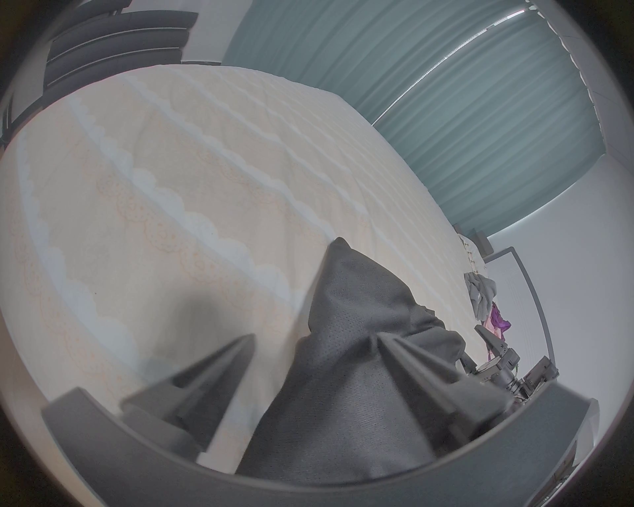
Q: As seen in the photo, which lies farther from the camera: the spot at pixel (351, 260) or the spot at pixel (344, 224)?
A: The spot at pixel (344, 224).
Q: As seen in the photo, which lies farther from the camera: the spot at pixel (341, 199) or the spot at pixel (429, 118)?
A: The spot at pixel (429, 118).
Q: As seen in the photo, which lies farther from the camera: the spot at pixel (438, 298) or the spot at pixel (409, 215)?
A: The spot at pixel (409, 215).
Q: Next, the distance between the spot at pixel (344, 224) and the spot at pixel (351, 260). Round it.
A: 0.06 m.
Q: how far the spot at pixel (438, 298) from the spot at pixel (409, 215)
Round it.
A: 0.21 m.
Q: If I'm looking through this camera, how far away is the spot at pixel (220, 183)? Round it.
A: 0.11 m.
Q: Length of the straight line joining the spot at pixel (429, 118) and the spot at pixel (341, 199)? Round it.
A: 1.51 m.
